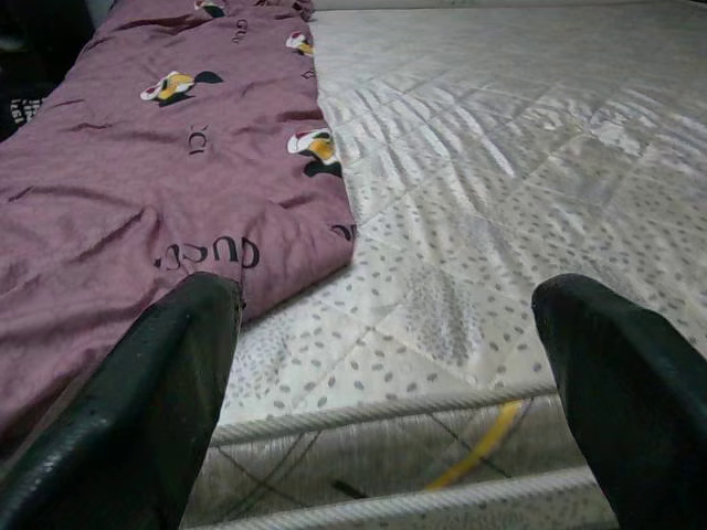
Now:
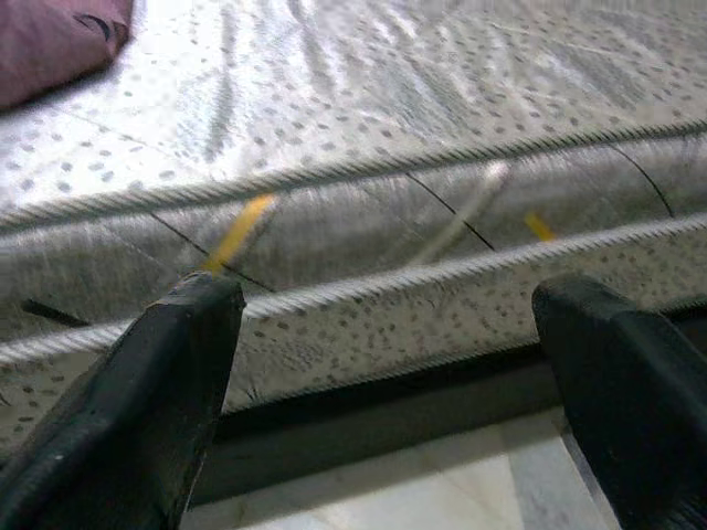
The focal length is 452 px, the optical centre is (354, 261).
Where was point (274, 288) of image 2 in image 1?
[511, 475]
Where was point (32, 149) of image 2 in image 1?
[323, 346]
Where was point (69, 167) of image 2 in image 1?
[356, 366]
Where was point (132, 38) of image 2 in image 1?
[358, 232]
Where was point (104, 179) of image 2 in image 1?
[386, 379]
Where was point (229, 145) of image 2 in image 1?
[470, 349]
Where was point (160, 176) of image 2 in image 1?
[428, 379]
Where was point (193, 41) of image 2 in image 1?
[405, 236]
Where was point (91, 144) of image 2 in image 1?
[364, 343]
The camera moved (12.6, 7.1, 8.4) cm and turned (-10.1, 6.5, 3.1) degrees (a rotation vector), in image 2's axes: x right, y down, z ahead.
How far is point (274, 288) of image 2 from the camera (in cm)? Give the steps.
Match in image 1: (511, 475)
Lens distortion: small
Without the rotation = (511, 475) rotated by (10.1, -6.5, -3.1) degrees = (456, 373)
Disparity in x = 456 - 274 = 182 px
Pixels from centre = 456 - 354 = 102 px
Depth = (focal length * move right - pixels from centre * move ahead) / disparity = (452 * 12.6 - 102 * 8.4) / 182 = (5695.2 - 856.8) / 182 = 4838.4 / 182 = 26.6 cm
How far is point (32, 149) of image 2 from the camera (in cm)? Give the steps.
Match in image 1: (323, 346)
Lens distortion: small
Without the rotation = (323, 346) rotated by (10.1, -6.5, -3.1) degrees = (274, 269)
Disparity in x = 274 - 32 = 242 px
Pixels from centre = 274 - 354 = -80 px
Depth = (focal length * move right - pixels from centre * move ahead) / disparity = (452 * 12.6 - (-80) * 8.4) / 242 = (5695.2 - (-672)) / 242 = 6367.2 / 242 = 26.3 cm
